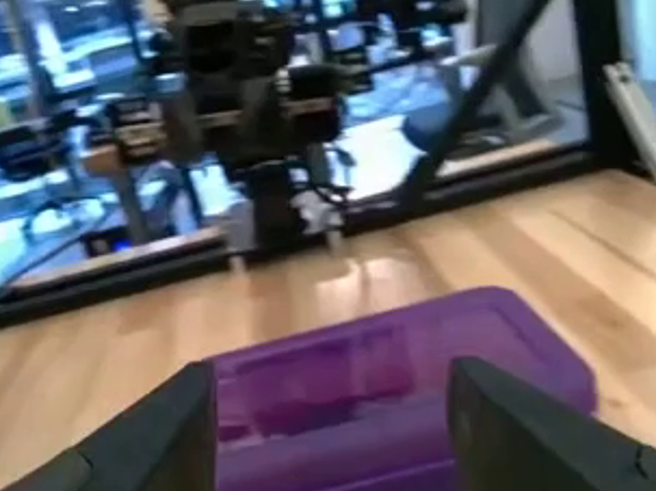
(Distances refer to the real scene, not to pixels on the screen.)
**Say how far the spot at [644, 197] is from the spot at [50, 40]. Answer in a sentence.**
I'd say 146.3 inches.

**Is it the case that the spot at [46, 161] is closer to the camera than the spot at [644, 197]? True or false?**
False.

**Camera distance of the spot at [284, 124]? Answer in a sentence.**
I'd estimate 22.7 inches.

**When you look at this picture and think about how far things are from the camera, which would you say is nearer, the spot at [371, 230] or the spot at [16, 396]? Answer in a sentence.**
The spot at [16, 396] is closest.

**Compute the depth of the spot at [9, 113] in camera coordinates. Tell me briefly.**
Roughly 149.8 inches from the viewpoint.

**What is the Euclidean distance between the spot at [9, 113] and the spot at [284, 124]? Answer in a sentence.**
It comes to 146.6 inches.

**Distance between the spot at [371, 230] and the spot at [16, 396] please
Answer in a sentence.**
My estimate is 15.6 inches.

